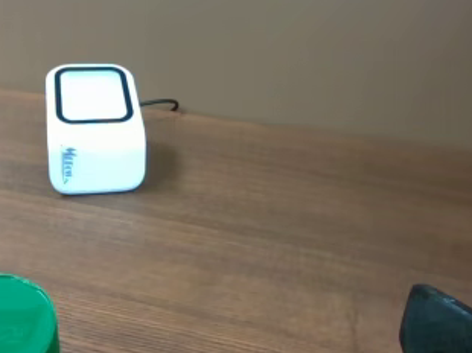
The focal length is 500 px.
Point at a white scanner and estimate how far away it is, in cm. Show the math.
Pixel: (96, 128)
Edges: (48, 130), (144, 126)
Size in pixels = sqrt((144 - 48)^2 + (130 - 126)^2) = 96 px
True size: about 8.7 cm
Depth = focal length * true size / size in pixels = 500 * 8.7 / 96 = 45.3 cm
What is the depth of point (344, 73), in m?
0.58
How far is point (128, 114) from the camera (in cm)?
46.7
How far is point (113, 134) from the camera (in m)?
0.45
